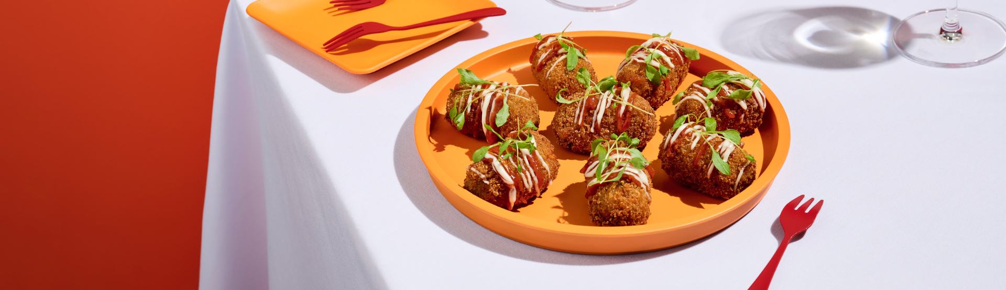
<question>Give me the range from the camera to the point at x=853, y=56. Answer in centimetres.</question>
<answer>approx. 77.7cm</answer>
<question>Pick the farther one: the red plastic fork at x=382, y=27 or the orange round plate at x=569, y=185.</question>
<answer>the red plastic fork</answer>
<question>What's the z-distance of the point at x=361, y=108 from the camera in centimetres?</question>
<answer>approx. 74.5cm</answer>
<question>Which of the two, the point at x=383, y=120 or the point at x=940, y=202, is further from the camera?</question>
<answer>the point at x=383, y=120</answer>
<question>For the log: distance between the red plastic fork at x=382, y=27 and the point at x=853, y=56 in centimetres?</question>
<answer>approx. 37.0cm</answer>
